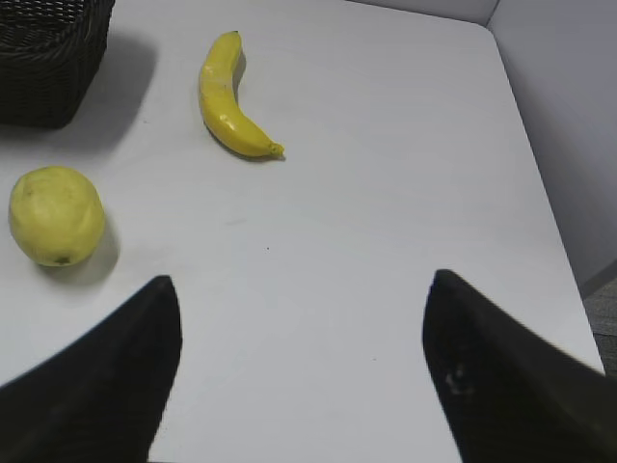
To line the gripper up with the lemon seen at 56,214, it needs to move 0.17 metres left.
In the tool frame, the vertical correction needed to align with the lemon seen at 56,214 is 0.06 metres down.
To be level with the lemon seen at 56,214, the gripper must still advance 0.21 metres.
